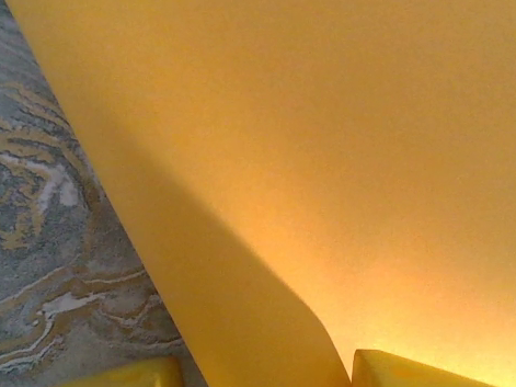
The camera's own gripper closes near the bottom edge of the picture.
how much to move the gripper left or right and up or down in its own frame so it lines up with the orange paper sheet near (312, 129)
1.0 cm right, 5.0 cm up.
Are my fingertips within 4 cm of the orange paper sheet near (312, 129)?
Nope.
